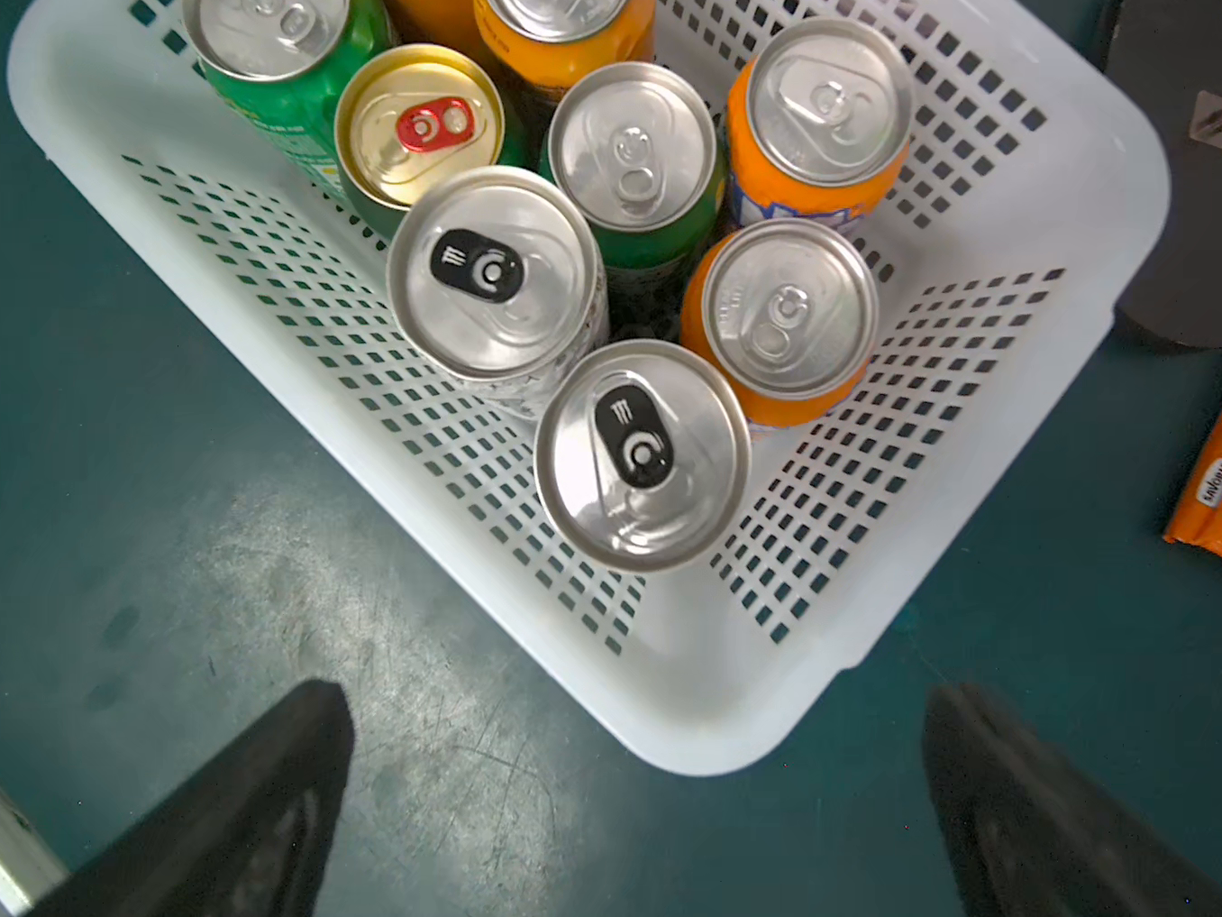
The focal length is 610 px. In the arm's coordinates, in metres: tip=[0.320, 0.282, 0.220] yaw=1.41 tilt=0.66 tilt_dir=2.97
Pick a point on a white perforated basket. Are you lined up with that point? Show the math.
White perforated basket: at (50, 100)
Spot straight below the gripper: (622, 605)
Error right in the image: about -0.205 m
Error up in the image: about 0.159 m
Image right, in the arm's axes = (cos(yaw), sin(yaw)) = (cos(1.41), sin(1.41)) = (0.160, 0.987)
Image up, in the arm's axes = (-sin(yaw), cos(yaw)) = (-0.987, 0.160)
Move = error right * image right + error up * image up = -0.205 * (0.160, 0.987) + 0.159 * (-0.987, 0.160) = (-0.190, -0.177) m
Target = tip + move = (0.320, 0.282) + (-0.190, -0.177) = (0.130, 0.105) m
Length of the move = sqrt((-0.190)^2 + (-0.177)^2) = 0.260 m
Lined up (within 0.02 m)? 0.260 >= 0.02, so no
